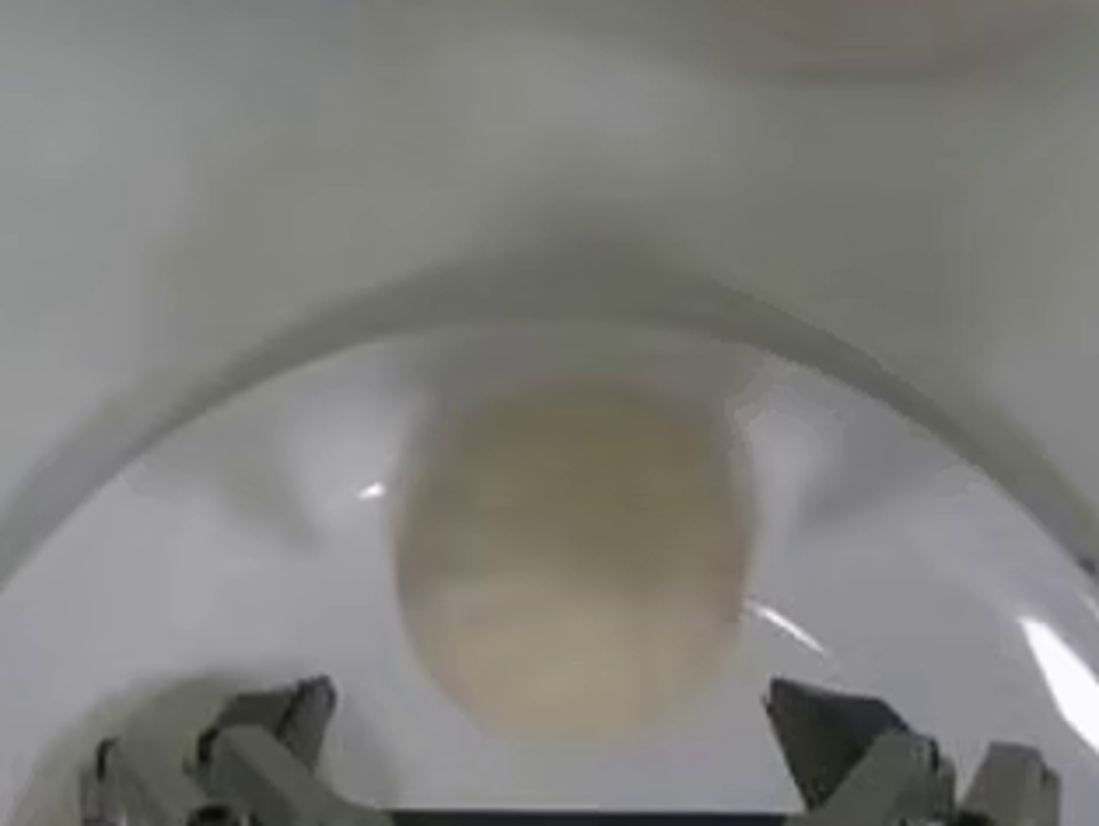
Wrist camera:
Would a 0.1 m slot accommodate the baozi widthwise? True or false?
True.

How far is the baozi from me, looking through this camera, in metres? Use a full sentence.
The camera is separated from the baozi by 0.251 m.

